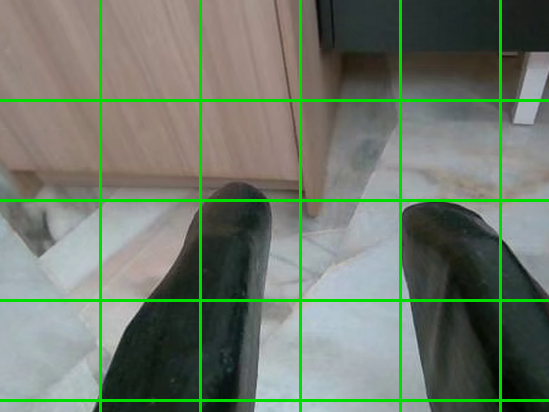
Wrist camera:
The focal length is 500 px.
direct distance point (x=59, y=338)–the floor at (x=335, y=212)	47.3 cm
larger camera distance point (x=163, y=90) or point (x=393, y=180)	Point (x=393, y=180)
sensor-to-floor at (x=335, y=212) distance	85.4 cm
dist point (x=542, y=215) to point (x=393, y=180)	24.8 cm
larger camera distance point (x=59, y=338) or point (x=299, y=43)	Point (x=59, y=338)
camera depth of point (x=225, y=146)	76.6 cm
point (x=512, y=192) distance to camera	82.9 cm
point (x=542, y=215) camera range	79.0 cm
